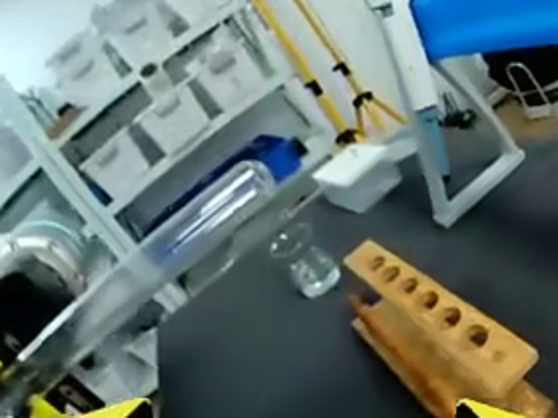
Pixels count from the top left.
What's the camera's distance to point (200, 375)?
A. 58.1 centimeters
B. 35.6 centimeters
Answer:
A.
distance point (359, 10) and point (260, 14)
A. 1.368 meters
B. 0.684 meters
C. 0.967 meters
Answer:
C.
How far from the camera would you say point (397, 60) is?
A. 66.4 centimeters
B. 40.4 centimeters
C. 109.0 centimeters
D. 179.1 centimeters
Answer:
B.
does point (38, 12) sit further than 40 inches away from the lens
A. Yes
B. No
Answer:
A.
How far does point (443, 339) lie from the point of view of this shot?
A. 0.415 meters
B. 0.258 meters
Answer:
B.
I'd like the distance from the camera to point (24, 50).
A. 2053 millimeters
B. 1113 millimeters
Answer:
A.
